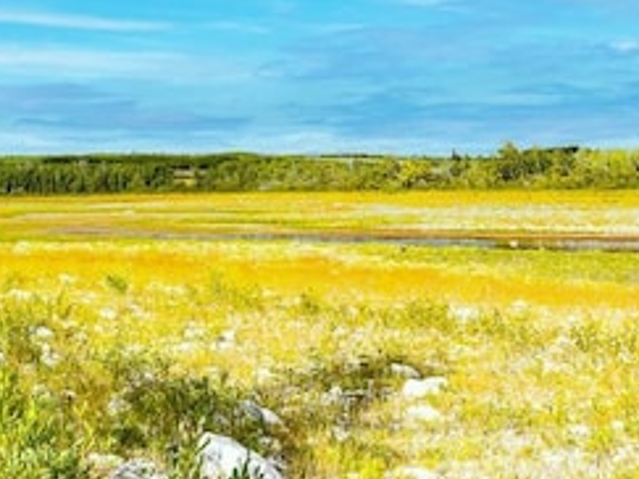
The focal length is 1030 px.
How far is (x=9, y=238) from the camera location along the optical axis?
206ft

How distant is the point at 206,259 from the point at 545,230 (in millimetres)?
41292

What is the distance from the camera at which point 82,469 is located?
7784 millimetres

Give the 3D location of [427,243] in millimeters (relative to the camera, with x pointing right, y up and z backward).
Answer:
(6375, -210, -61157)

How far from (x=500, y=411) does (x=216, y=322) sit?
361 inches

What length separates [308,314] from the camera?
23.3m

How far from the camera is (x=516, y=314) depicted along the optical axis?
76.3 ft

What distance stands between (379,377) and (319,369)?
1.03 metres

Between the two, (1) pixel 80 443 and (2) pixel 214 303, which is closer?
(1) pixel 80 443

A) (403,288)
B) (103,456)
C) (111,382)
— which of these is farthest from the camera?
(403,288)

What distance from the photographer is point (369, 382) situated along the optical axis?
1550 centimetres

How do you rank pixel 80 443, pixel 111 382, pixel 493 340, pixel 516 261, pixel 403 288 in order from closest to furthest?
1. pixel 80 443
2. pixel 111 382
3. pixel 493 340
4. pixel 403 288
5. pixel 516 261

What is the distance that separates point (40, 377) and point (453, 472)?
5902 millimetres

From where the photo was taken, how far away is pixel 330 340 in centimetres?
1947

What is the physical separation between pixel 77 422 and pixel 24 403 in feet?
2.02

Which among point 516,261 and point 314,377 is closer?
point 314,377

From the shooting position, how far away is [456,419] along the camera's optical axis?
1317 cm

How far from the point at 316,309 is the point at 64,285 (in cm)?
789

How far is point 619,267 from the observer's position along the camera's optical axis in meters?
43.5

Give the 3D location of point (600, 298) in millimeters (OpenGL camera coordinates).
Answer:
(7548, -1574, -27832)

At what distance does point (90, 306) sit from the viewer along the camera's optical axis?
22516 mm

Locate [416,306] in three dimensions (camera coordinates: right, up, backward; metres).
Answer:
(2.20, -1.50, -23.43)

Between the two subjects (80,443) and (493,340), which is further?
(493,340)
